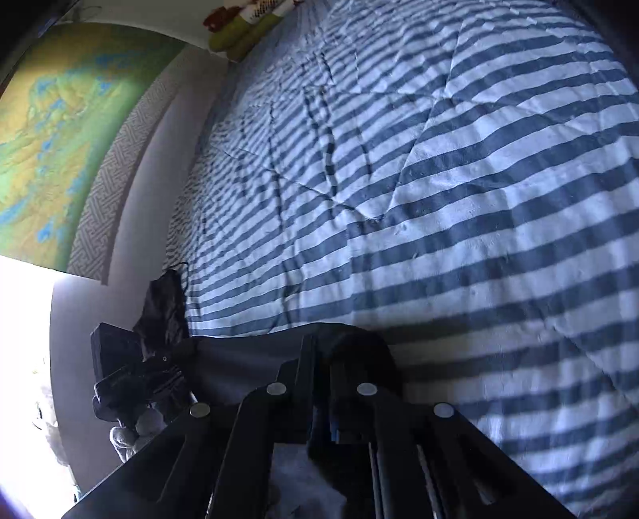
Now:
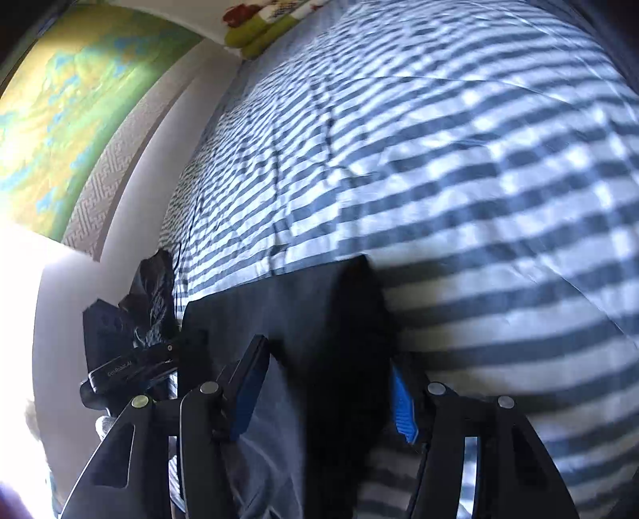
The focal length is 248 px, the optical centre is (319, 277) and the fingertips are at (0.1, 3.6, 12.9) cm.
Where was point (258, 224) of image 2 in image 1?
[266, 256]
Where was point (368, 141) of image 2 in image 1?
[374, 177]
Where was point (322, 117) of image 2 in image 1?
[321, 140]
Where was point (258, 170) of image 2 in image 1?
[259, 195]
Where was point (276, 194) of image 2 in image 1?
[282, 225]
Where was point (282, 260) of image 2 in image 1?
[296, 303]
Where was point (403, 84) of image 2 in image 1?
[406, 104]
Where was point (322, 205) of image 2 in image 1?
[331, 248]
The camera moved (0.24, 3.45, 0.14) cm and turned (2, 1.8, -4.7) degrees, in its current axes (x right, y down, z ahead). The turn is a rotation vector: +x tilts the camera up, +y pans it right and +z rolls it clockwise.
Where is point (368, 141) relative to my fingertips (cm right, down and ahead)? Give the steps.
Same point in image 1: (374, 177)
Lens distortion: too large to triangulate
Depth by eye: about 14.4 cm
Right of the camera: about 3.3 cm
Down from the camera: about -9.0 cm
Offset = (right, down, depth) - fingertips = (3.3, -9.0, 14.4) - (0.1, 3.6, 12.9) = (3.2, -12.6, 1.5) cm
Is that point where the fingertips would close? no
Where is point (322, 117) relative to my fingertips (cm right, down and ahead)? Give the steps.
Same point in image 1: (321, 140)
Lens distortion: too large to triangulate
Depth by eye: about 19.2 cm
Right of the camera: about 0.2 cm
Down from the camera: about -14.6 cm
Offset = (right, down, depth) - fingertips = (0.2, -14.6, 19.2) - (0.1, 3.6, 12.9) = (0.1, -18.2, 6.3) cm
Is that point where the fingertips would close? no
